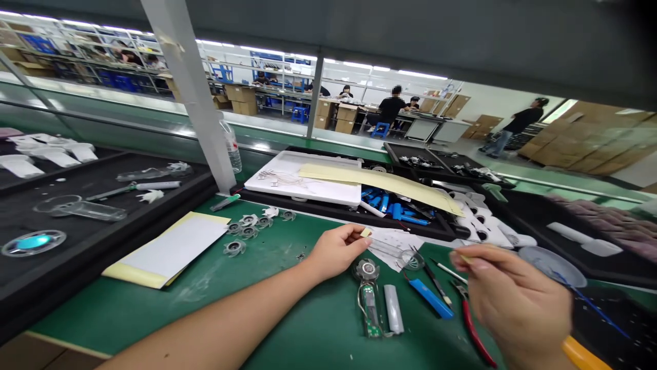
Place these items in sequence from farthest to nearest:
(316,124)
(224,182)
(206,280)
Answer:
1. (316,124)
2. (224,182)
3. (206,280)

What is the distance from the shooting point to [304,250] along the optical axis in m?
0.313

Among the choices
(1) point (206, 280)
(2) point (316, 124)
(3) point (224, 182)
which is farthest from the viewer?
(2) point (316, 124)

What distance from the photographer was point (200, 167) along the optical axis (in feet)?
1.369

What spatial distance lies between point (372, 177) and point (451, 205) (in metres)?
0.258

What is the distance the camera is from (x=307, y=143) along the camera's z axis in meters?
0.961

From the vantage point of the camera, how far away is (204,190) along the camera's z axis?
37.4 cm

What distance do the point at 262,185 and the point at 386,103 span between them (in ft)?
13.304

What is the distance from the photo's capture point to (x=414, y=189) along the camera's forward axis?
45.0 cm

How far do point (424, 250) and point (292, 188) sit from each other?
0.353 metres

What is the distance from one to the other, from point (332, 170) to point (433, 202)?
30.3 centimetres

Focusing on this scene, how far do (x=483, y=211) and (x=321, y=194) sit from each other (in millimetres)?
510

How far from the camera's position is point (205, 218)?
0.338 m

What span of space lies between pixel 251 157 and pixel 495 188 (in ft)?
3.494

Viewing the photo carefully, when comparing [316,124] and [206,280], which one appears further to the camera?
[316,124]

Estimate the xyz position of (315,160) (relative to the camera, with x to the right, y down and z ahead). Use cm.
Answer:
(-4.0, -10.6, 51.7)

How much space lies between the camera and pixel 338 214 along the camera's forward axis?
382 mm

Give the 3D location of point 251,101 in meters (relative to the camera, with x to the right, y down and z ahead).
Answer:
(-1.829, -2.649, 3.871)

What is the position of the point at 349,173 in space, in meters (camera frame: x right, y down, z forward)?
(0.062, -0.043, 0.458)

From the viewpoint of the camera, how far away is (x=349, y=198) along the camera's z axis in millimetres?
372

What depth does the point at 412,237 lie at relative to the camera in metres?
0.377

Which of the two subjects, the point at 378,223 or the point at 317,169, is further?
the point at 317,169
